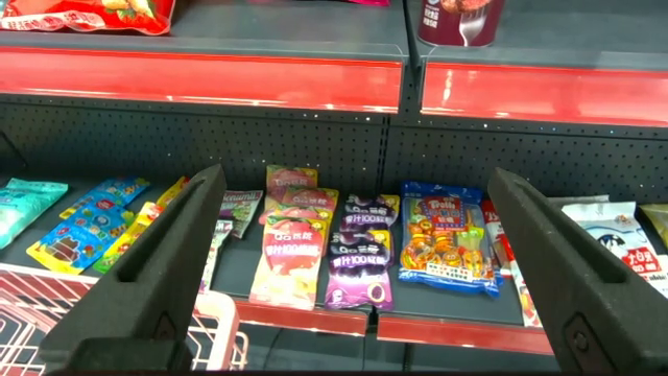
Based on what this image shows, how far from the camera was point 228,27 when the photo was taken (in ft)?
1.057

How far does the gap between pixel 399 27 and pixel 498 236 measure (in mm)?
449

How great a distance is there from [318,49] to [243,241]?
1.522 feet

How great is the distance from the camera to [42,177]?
80.6cm

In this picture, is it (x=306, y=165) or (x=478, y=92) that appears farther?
(x=306, y=165)

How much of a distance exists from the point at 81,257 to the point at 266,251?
0.360 meters

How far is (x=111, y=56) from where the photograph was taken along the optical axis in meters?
0.293

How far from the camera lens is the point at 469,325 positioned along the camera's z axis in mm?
536

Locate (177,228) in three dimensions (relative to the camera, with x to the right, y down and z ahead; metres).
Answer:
(-0.043, 0.009, 0.094)

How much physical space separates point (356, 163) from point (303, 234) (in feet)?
0.645

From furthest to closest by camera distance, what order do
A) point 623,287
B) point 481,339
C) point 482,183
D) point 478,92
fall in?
point 482,183 > point 481,339 > point 478,92 > point 623,287

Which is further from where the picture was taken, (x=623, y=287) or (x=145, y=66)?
(x=145, y=66)

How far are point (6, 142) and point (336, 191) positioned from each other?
77.6 centimetres

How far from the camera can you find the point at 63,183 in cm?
78.7

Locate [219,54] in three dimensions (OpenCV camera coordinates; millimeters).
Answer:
(-95, -115, 279)

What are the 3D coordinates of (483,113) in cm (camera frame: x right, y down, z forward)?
(11.8, -6.4, 26.6)

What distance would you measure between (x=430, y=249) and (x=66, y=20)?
1.866 feet

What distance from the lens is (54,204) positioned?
74.4cm

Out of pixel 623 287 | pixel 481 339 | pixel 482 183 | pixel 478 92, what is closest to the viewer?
pixel 623 287

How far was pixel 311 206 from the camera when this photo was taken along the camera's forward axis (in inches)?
27.26

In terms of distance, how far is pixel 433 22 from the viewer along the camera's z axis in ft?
0.920

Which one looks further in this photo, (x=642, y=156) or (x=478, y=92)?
(x=642, y=156)

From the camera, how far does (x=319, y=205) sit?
695 mm
